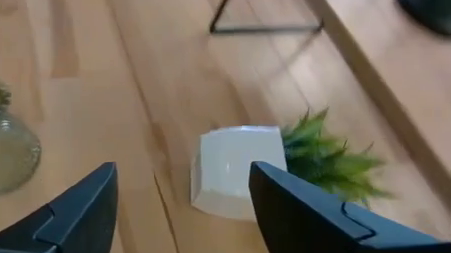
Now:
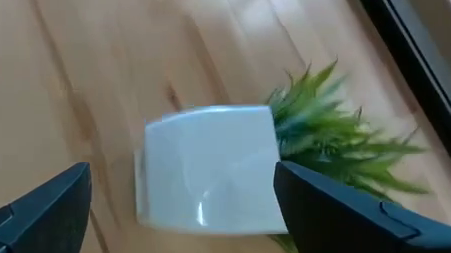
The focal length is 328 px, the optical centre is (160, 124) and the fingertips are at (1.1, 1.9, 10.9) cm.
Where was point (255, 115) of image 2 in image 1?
[270, 134]
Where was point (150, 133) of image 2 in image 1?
[204, 139]
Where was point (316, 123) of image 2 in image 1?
[308, 140]
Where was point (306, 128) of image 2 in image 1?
[301, 143]
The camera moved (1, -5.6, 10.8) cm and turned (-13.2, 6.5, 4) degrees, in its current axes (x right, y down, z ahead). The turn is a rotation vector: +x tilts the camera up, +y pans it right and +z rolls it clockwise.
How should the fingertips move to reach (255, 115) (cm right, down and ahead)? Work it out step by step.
In image 1: (270, 134)
Lens distortion: small
With the camera's turn undone = (270, 134) rotated by (13.2, -6.5, -4) degrees = (230, 52)
Disparity in y = 52 - 115 = -63 px
Pixels from centre = 52 - 124 = -72 px
Depth = (focal length * move down - pixels from centre * move ahead) / disparity = (328 * (-5.6) - (-72) * 10.8) / (-63) = (-1836.8 - (-777.6)) / (-63) = -1059.2 / (-63) = 16.8 cm
Right of the camera = (x - centre x) * depth / focal length = (255 - 160) * 16.8 / 328 = 4.9 cm
Down from the camera = (y - centre y) * depth / focal length = (115 - 124) * 16.8 / 328 = -0.5 cm
Offset = (right, down, depth) - fingertips = (4.9, -0.5, 16.8) - (1.1, 1.9, 10.9) = (3.8, -2.4, 5.9) cm
Would the fingertips close on that exact spot? no
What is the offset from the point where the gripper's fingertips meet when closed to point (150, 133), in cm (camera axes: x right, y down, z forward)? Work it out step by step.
In image 1: (204, 139)
Lens distortion: small
With the camera's turn undone = (204, 139) rotated by (13.2, -6.5, -4) degrees = (165, 61)
Disparity in y = 61 - 133 = -72 px
Pixels from centre = 61 - 124 = -63 px
Depth = (focal length * move down - pixels from centre * move ahead) / disparity = (328 * (-5.6) - (-63) * 10.8) / (-72) = (-1836.8 - (-680.4)) / (-72) = -1156.4 / (-72) = 16.1 cm
Right of the camera = (x - centre x) * depth / focal length = (150 - 160) * 16.1 / 328 = -0.5 cm
Down from the camera = (y - centre y) * depth / focal length = (133 - 124) * 16.1 / 328 = 0.4 cm
Offset = (right, down, depth) - fingertips = (-0.5, 0.4, 16.1) - (1.1, 1.9, 10.9) = (-1.6, -1.5, 5.2) cm
Would the fingertips close on that exact spot? no
